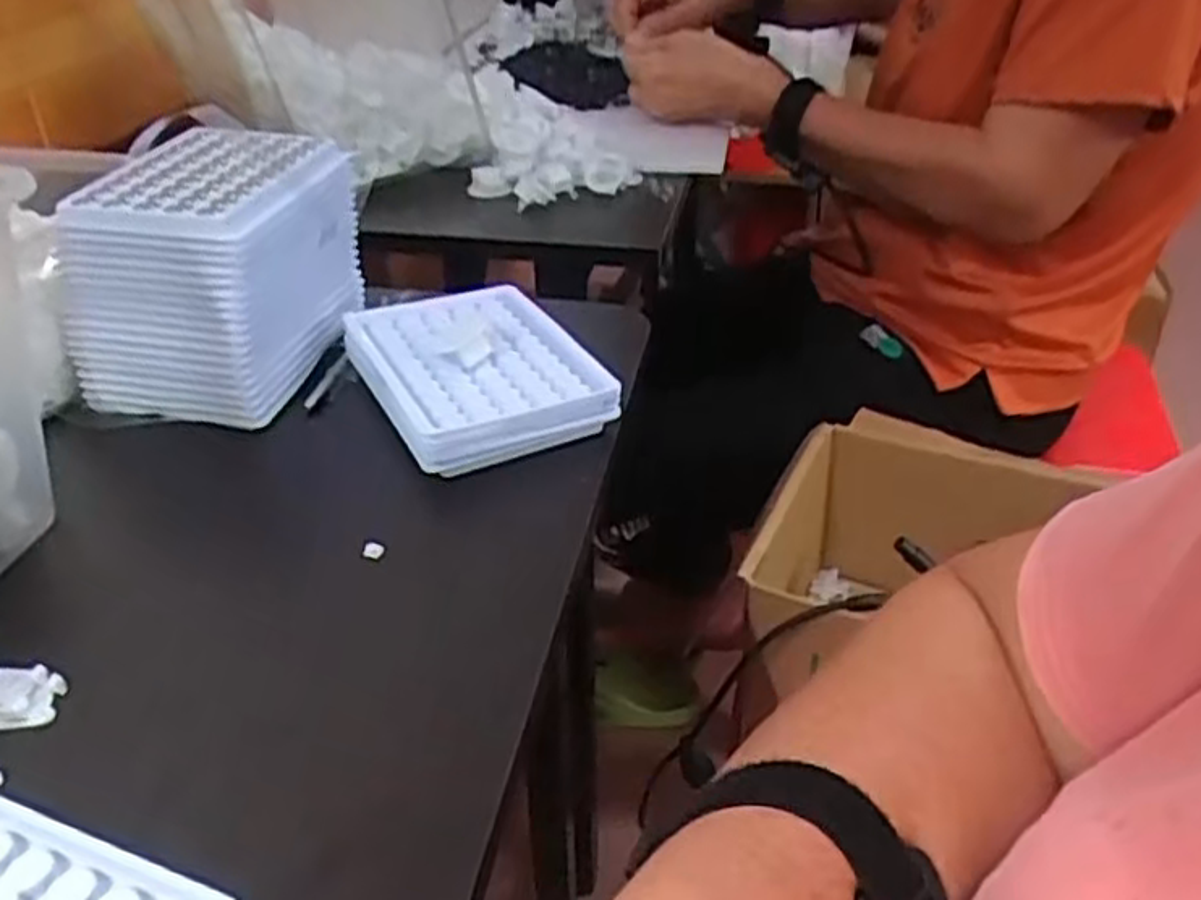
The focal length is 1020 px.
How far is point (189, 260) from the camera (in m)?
0.465
